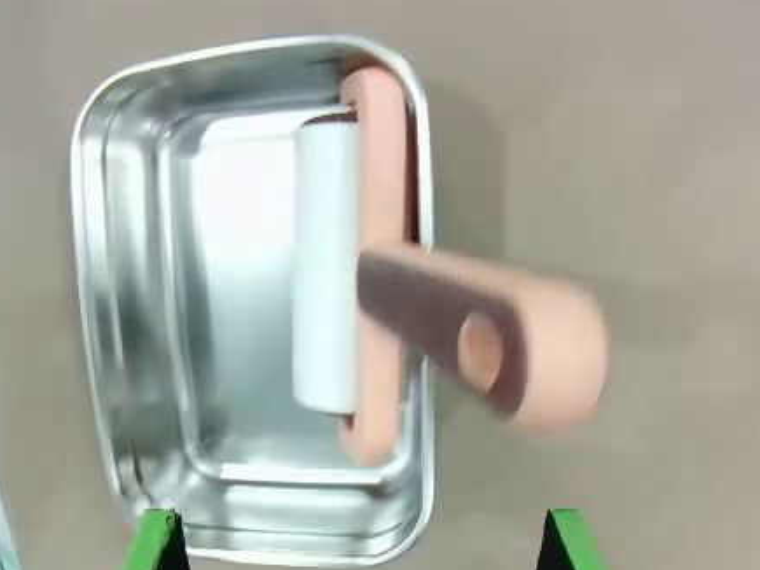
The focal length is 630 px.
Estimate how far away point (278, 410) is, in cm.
27.5
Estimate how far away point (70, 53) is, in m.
0.249
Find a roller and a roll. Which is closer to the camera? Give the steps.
Roller: pixel (519, 336), depth ≈ 9.6 cm
Roll: pixel (325, 231), depth ≈ 20.8 cm
Compare the depths: 9.6 < 20.8
Answer: roller
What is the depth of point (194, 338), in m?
0.272
